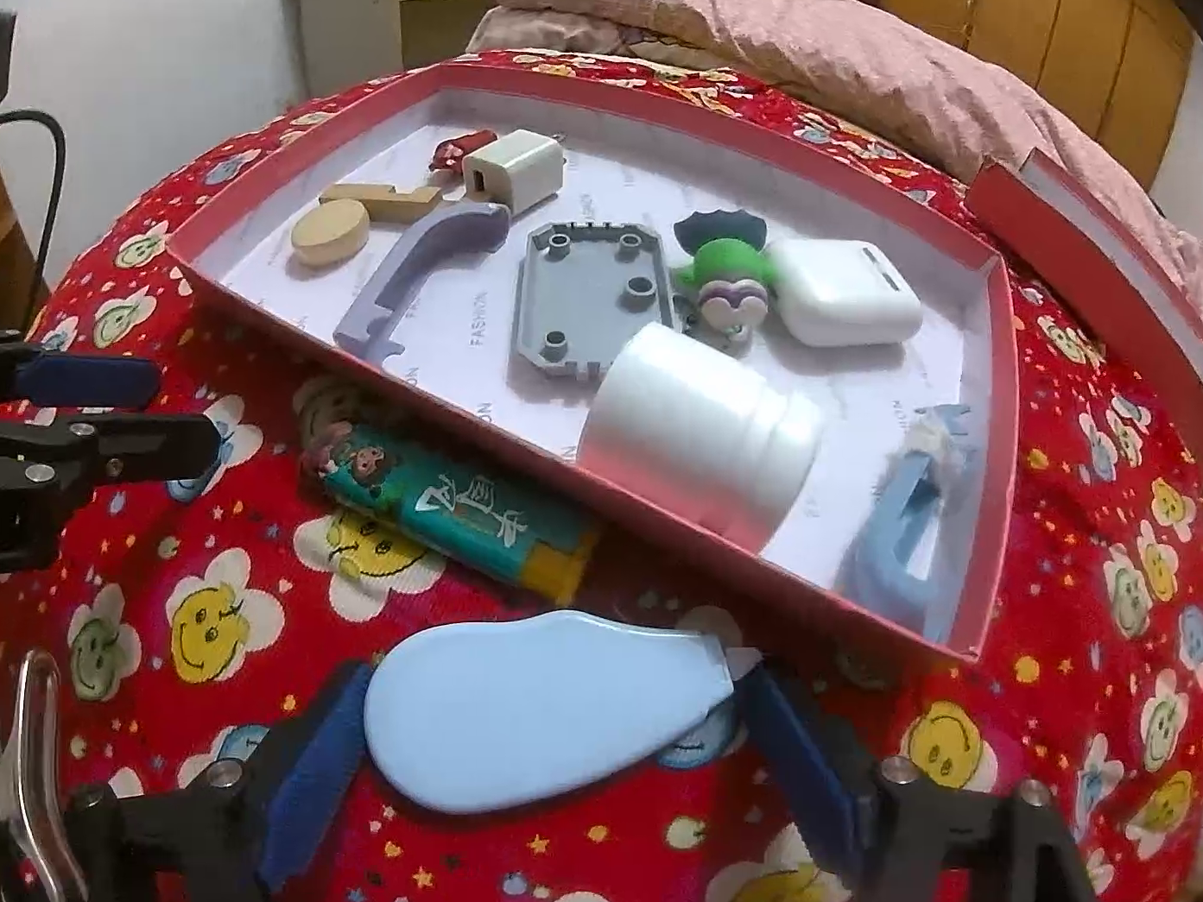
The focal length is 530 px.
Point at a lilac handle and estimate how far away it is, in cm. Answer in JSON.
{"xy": [412, 271], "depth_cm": 15.2}
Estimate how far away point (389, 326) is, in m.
0.14
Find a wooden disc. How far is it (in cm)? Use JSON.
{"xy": [329, 233], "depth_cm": 15.8}
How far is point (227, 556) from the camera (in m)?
0.12
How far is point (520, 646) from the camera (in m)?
0.10
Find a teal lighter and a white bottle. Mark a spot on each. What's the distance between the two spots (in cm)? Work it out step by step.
Teal lighter: pixel (460, 512), depth ≈ 11.9 cm
White bottle: pixel (694, 444), depth ≈ 9.5 cm
Gap in the image plane ≈ 4.9 cm
Depth gap = 11.9 − 9.5 = 2.4 cm
Straight-line distance = √(gap in the image plane² + depth gap²) = √(4.9² + 2.4²) = 5.5 cm
